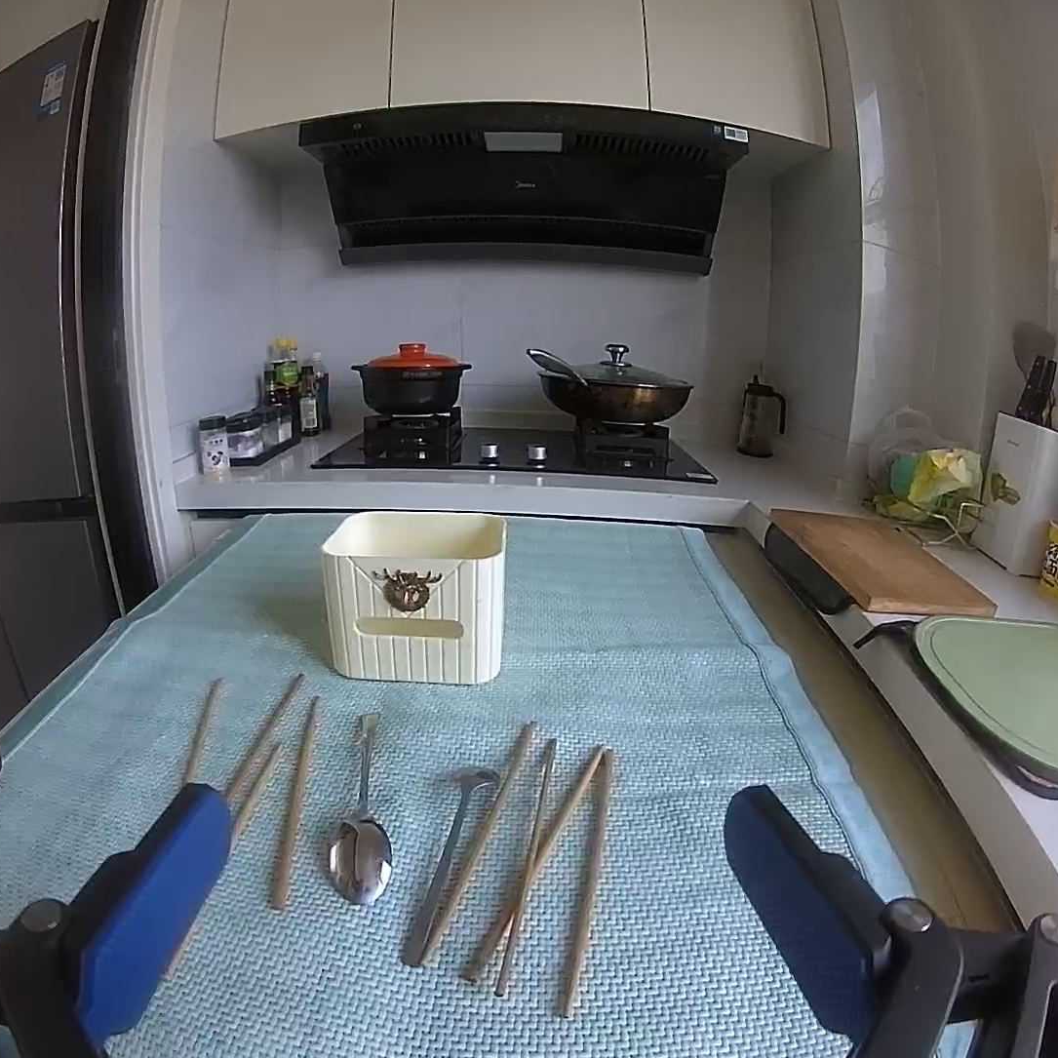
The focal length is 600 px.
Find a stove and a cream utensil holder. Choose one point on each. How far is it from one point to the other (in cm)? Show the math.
Stove: at (644, 451), depth ≈ 111.8 cm
Cream utensil holder: at (411, 583), depth ≈ 50.5 cm
Offset in the image plane ≈ 47.9 cm
Depth offset = 111.8 - 50.5 = 61.3 cm
Total distance = √(offset in the image plane² + depth offset²) = √(47.9² + 61.3²) = 77.8 cm
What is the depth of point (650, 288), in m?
1.274
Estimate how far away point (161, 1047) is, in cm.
21.8
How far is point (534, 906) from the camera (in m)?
0.331
